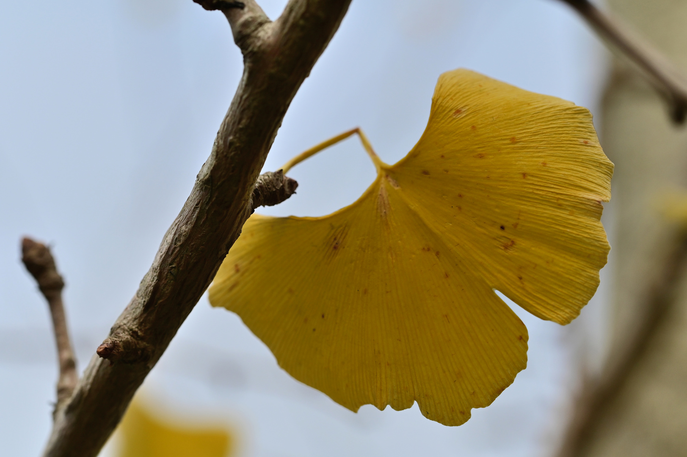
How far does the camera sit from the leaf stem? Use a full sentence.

By my estimate, the leaf stem is 9.3 cm from the camera.

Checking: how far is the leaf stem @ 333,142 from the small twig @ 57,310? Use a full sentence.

The straight-line distance between the leaf stem @ 333,142 and the small twig @ 57,310 is 6.8 cm.

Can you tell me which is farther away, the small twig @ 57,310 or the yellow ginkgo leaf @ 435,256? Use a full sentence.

Measured from the camera, the farther of the small twig @ 57,310 and the yellow ginkgo leaf @ 435,256 is the small twig.

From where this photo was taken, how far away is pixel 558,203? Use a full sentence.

Relative to the camera, pixel 558,203 sits at a depth of 8.4 cm.

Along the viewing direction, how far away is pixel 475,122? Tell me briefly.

Pixel 475,122 lies at roughly 8.6 cm from the camera.

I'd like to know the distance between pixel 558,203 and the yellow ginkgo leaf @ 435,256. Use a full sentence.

The segment joining pixel 558,203 and the yellow ginkgo leaf @ 435,256 has a length of 1.9 cm.

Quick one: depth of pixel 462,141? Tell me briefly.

In camera coordinates, pixel 462,141 has a depth of 8.7 cm.

